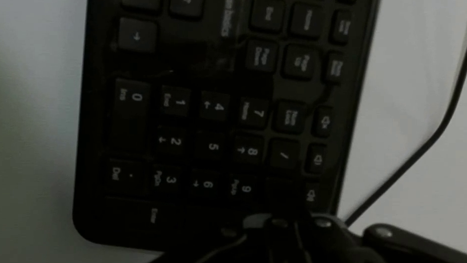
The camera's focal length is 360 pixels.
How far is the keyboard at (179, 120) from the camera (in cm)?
17.9
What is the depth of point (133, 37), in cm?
16.6
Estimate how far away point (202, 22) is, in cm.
16.9
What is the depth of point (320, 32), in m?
0.174
